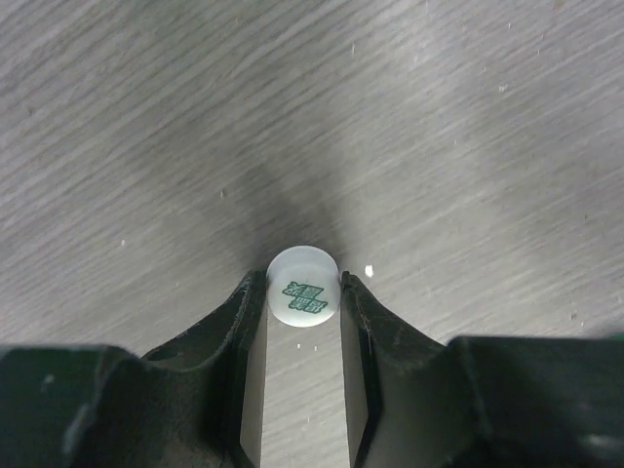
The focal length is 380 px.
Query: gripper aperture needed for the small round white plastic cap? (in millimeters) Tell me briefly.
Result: Around 25mm, I'd say.
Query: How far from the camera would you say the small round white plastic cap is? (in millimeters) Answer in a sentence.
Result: The small round white plastic cap sits about 136mm away.
